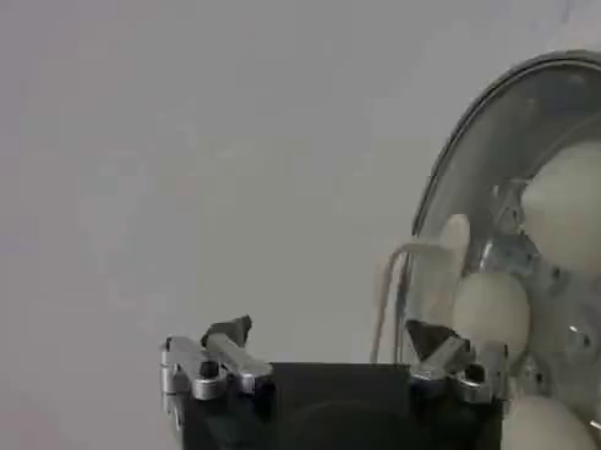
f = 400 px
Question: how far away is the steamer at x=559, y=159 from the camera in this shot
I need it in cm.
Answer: 23.2 centimeters, roughly.

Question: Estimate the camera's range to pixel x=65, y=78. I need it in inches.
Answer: Looks like 19.8 inches.

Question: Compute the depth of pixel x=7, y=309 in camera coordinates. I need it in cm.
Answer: It's about 55.4 centimeters away.

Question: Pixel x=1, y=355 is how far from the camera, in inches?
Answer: I'd estimate 22.2 inches.

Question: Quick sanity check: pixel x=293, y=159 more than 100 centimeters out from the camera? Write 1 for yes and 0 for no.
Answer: 0

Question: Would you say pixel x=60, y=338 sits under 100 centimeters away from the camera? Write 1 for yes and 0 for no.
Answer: 1

